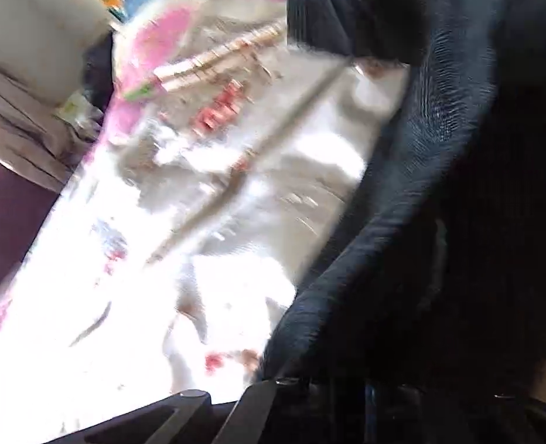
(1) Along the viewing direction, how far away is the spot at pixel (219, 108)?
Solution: 24.2 inches
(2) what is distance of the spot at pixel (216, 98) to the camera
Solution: 25.2 inches
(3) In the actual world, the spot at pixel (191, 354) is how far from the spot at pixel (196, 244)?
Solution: 5.2 inches
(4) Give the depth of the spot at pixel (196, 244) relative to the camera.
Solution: 17.4 inches
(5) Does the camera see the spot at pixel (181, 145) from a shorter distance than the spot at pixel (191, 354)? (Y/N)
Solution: N
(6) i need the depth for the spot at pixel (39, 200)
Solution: 77.7 inches
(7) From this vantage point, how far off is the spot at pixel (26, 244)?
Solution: 75.7 inches
